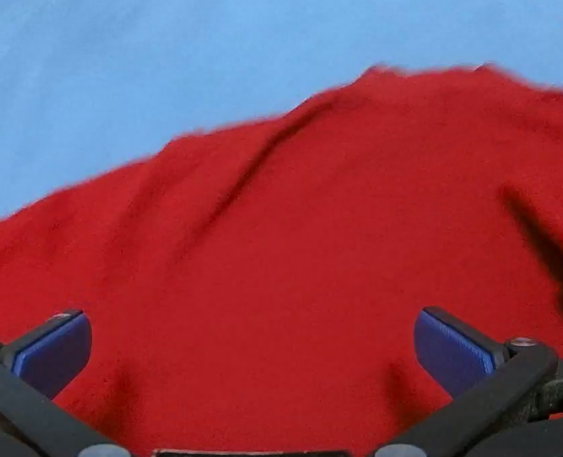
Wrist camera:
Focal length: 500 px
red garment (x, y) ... x=325, y=217
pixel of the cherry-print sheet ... not found
